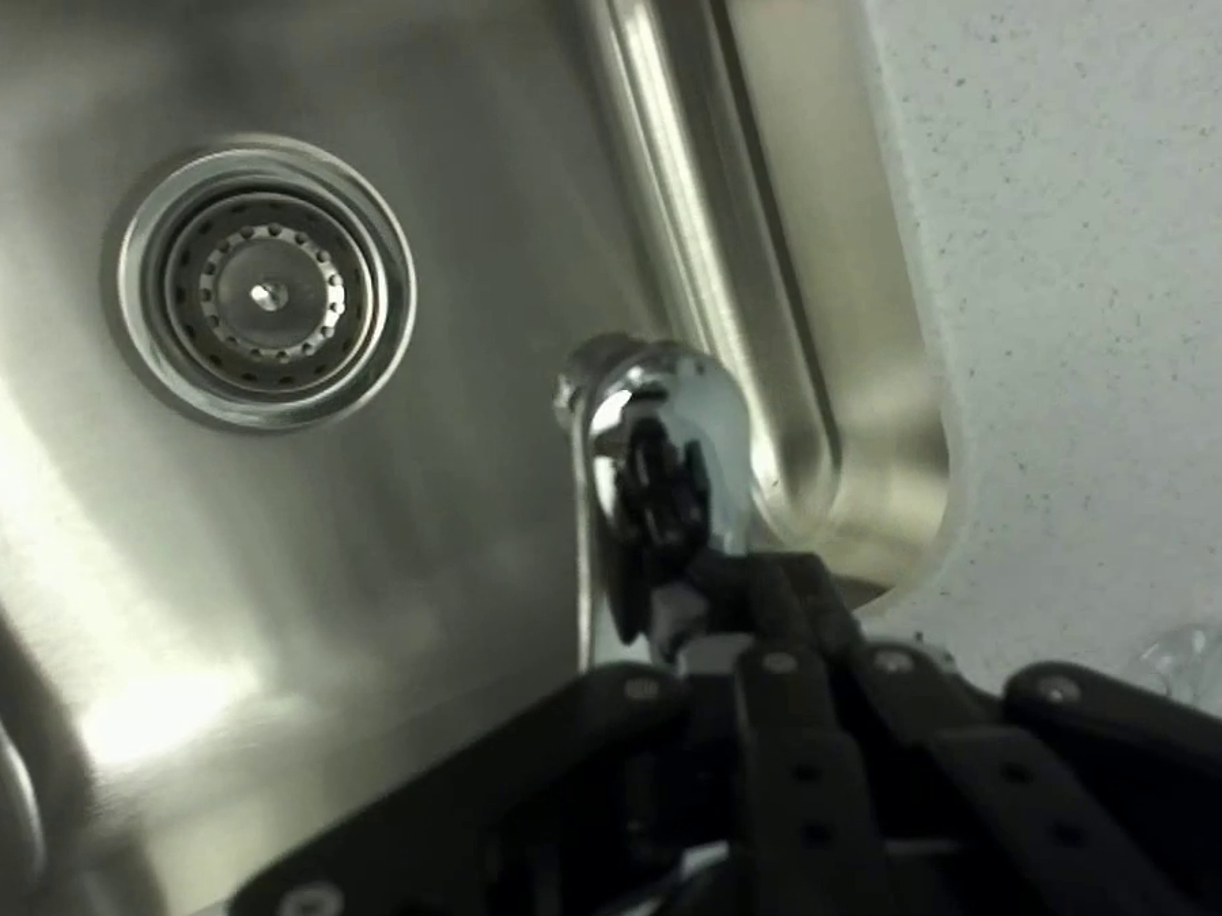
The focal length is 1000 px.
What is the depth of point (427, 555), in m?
0.43
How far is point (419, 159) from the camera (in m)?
0.41
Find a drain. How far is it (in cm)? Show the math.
Pixel: (267, 273)
Edge pixels: (130, 345), (398, 226)
Apparent size = sqrt((398 - 130)**2 + (345 - 226)**2) = 293 px
Actual size ~ 11.5 cm
Distance = focal length * actual size / apparent size = 1000 * 11.5 / 293 = 39.2 cm
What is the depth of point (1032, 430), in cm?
33.1
